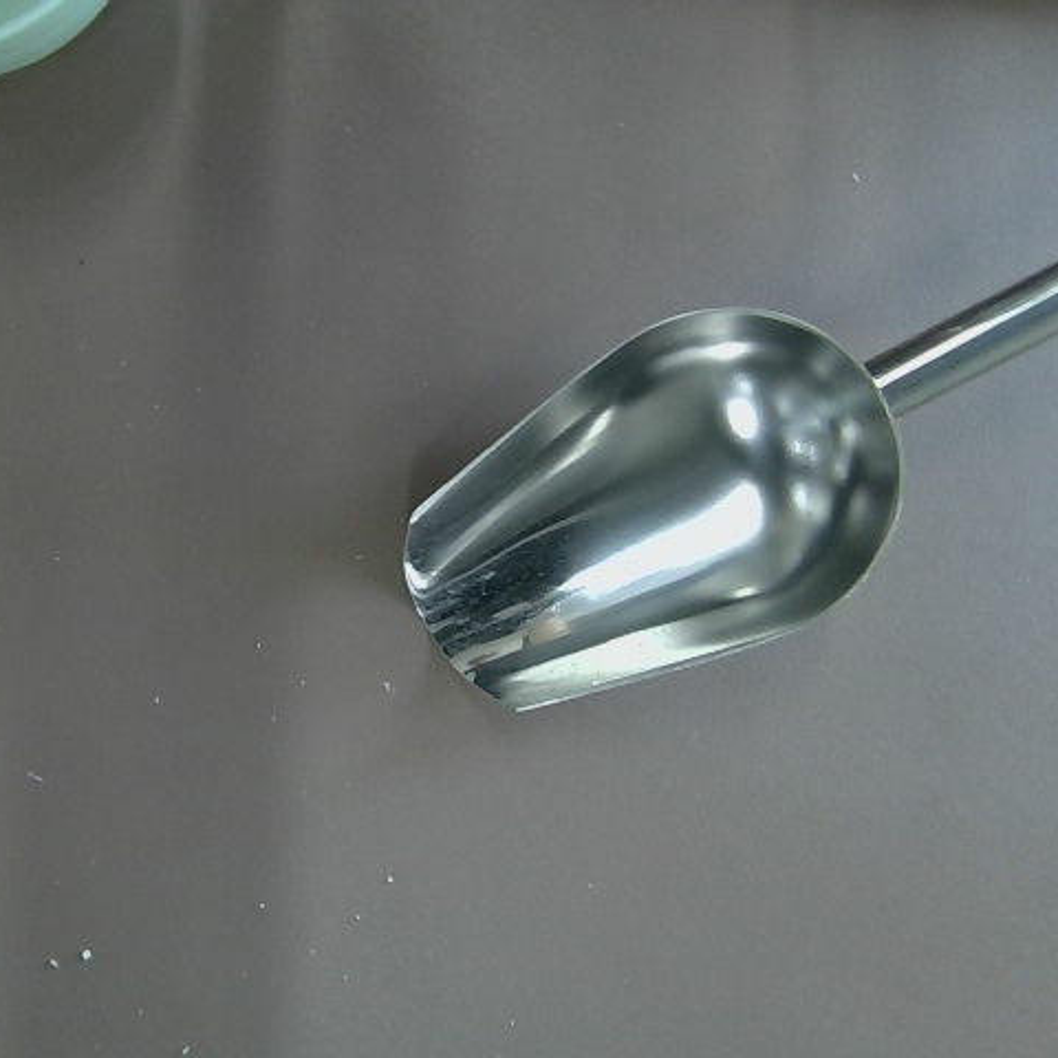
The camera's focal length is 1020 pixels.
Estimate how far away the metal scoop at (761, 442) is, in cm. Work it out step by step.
Actual size ≈ 9.3 cm
Endpoints: (720, 309), (814, 615)
Apparent size = sqrt((814 - 720)^2 + (615 - 309)^2) = 320 px
Depth = focal length * actual size / apparent size = 1020 * 9.3 / 320 = 29.6 cm
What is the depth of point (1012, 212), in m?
0.33
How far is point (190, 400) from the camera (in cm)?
33.2
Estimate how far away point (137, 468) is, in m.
0.33
